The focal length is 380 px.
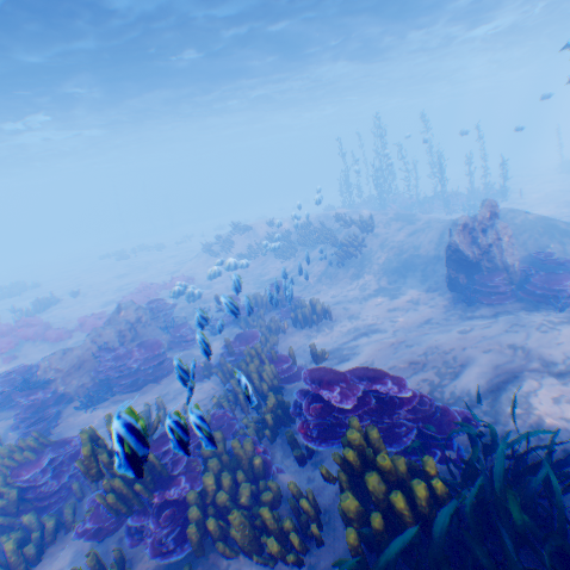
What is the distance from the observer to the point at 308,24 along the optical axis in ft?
65.6

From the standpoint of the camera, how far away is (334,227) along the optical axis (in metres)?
20.7

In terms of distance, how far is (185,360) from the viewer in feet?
41.7

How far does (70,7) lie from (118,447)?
57.8 ft

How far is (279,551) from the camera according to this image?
15.3 ft

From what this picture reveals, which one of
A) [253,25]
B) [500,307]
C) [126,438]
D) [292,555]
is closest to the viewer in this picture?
[126,438]

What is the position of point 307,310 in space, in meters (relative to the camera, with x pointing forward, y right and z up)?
(12.81, 0.78, -0.80)

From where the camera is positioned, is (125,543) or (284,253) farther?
(284,253)

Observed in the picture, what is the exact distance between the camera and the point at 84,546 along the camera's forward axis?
664 centimetres

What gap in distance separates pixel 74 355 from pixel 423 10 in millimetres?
25112

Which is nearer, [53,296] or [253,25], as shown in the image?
[253,25]

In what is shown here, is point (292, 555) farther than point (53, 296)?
No

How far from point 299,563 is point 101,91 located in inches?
1142

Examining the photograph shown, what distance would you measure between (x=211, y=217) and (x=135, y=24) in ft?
168

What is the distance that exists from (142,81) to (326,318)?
21577 millimetres

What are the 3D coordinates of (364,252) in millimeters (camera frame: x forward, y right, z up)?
(17240, 3691, 1566)

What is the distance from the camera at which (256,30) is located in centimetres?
1956

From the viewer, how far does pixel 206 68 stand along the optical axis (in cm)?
2455

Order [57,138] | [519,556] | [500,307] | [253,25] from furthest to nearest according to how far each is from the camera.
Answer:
[57,138]
[253,25]
[500,307]
[519,556]

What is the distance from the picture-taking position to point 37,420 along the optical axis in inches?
422

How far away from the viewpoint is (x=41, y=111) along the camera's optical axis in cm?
2745

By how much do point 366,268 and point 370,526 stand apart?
13.0 m

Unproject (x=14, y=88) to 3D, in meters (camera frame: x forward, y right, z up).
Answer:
(21.89, -15.29, 11.26)
